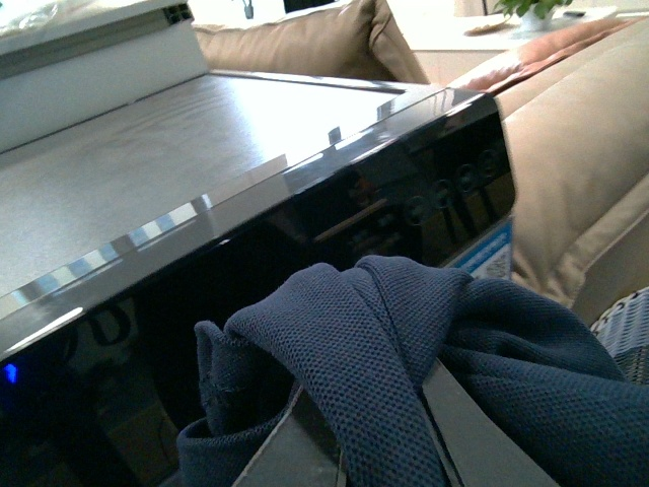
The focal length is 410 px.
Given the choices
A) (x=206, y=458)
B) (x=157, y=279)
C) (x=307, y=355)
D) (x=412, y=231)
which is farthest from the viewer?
(x=412, y=231)

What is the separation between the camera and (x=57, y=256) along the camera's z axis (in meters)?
0.22

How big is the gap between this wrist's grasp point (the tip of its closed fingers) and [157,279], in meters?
0.11

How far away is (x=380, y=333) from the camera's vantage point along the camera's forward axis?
2.75 inches

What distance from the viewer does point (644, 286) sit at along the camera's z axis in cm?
64.6

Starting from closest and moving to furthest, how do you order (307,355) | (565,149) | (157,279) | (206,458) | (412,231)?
(307,355) < (206,458) < (157,279) < (412,231) < (565,149)

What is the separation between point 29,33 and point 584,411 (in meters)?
0.67

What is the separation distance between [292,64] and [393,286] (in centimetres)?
70.1

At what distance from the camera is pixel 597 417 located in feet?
0.23

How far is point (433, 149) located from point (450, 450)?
0.21 m

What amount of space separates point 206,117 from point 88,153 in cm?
12.3

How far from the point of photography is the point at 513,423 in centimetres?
7.5

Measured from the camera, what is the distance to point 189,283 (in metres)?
0.18

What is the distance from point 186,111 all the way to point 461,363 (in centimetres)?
44.6

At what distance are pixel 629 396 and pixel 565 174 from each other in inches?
16.98

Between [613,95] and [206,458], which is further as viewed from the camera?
[613,95]

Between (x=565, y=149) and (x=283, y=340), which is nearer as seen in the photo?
(x=283, y=340)

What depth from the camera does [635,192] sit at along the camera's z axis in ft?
1.55

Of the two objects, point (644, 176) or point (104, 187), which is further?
point (644, 176)

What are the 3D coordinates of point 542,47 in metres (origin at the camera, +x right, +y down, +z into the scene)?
(0.500, -0.464, 0.920)

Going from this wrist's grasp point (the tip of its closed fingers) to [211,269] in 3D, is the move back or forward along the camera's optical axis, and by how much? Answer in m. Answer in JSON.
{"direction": "forward", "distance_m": 0.083}

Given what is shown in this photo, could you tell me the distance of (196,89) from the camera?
55.6 centimetres

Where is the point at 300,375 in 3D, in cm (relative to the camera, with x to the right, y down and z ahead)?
(-0.4, 2.1, 6.6)

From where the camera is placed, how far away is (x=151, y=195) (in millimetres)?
266

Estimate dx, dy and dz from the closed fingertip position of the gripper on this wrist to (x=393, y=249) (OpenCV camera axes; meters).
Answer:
(0.031, -0.019, 0.139)

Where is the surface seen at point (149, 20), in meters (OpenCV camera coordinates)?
(-0.257, -0.336, 0.590)

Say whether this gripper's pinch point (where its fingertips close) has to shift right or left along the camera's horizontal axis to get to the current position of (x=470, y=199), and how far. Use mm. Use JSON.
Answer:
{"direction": "right", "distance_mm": 86}
